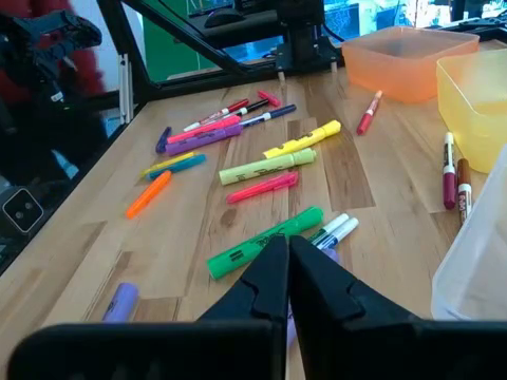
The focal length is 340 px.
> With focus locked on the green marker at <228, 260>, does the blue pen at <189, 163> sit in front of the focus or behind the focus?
behind the focus
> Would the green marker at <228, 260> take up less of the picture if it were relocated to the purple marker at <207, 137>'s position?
yes
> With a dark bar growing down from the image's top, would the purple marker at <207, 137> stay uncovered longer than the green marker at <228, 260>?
no
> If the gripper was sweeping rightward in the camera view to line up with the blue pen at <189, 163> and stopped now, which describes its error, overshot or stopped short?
overshot
